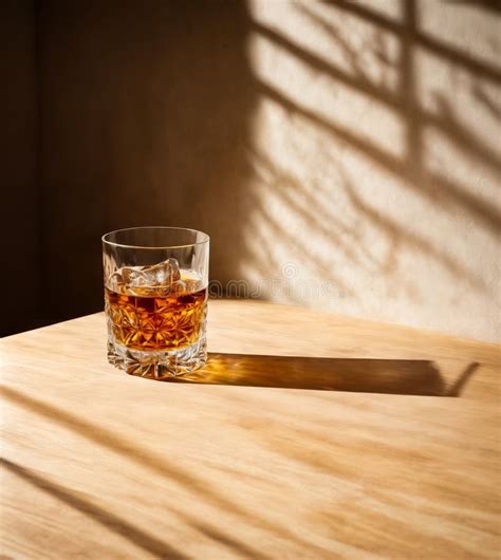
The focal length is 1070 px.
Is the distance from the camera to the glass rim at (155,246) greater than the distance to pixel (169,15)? No
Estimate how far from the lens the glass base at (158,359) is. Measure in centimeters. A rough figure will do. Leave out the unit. 77
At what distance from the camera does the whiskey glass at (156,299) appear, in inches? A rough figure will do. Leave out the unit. 30
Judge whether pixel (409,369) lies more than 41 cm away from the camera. Yes
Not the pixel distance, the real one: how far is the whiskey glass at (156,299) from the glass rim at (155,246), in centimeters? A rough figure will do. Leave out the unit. 10
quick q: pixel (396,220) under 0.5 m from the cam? No
